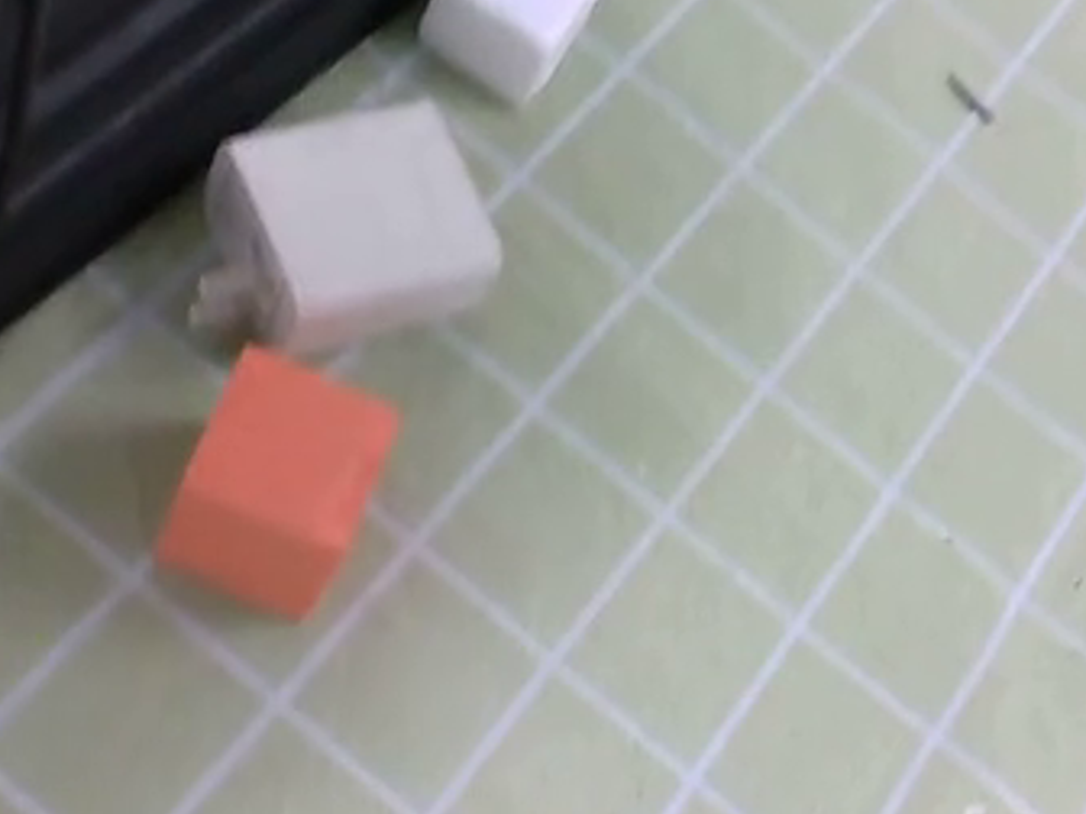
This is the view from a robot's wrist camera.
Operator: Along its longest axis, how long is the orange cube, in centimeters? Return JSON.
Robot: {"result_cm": 5.1}
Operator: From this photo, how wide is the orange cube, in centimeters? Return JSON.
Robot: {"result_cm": 3.6}
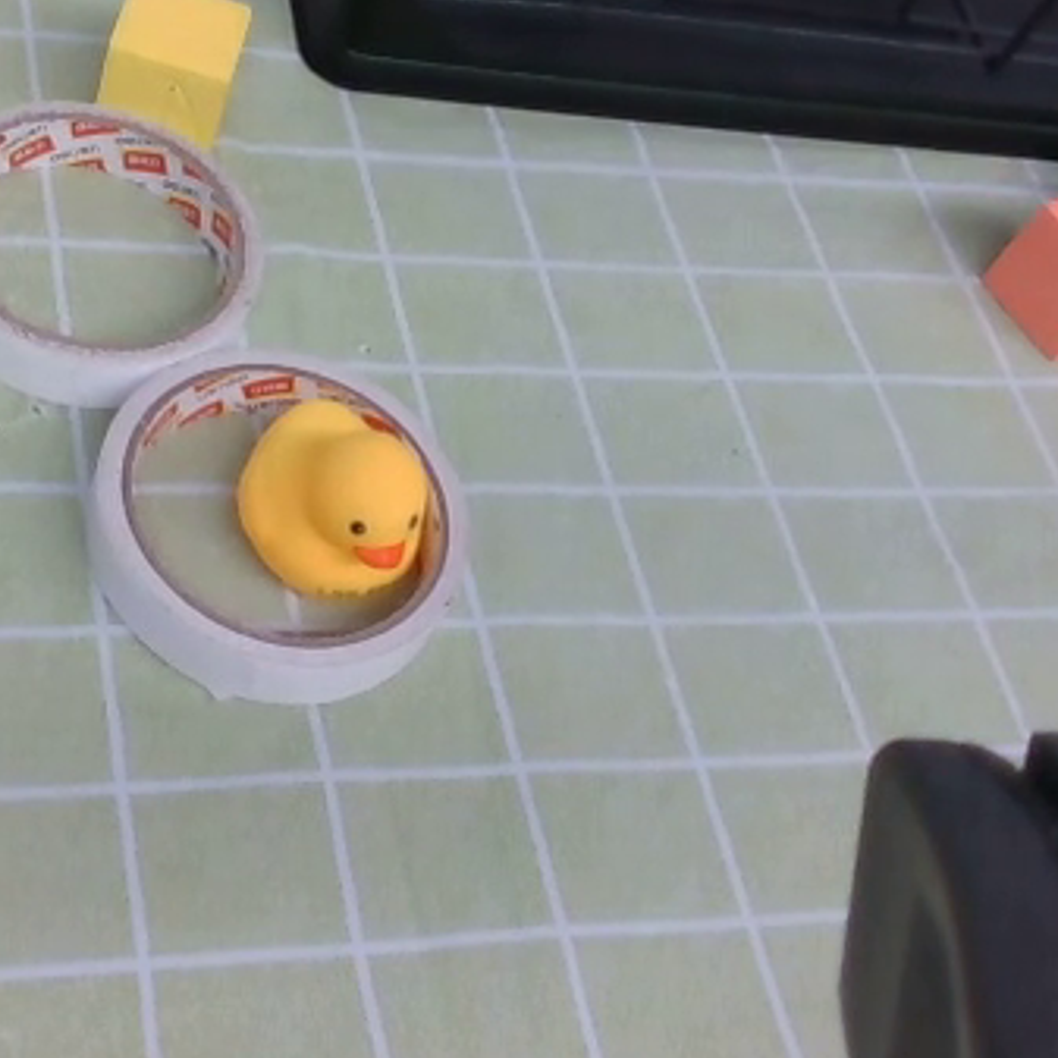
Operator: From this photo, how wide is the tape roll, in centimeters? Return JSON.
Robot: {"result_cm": 9.5}
